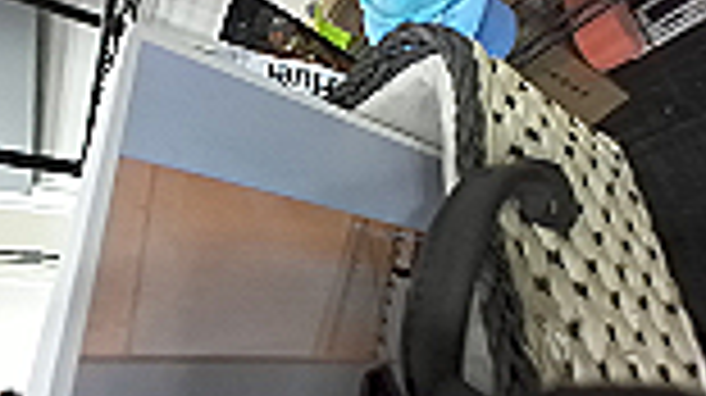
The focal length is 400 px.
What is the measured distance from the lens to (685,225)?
74.2 cm

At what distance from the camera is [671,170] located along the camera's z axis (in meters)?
0.773

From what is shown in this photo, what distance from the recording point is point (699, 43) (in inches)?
30.16

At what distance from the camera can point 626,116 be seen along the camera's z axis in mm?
849

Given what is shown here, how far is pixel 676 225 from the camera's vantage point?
754 millimetres

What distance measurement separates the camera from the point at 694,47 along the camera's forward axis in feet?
2.527
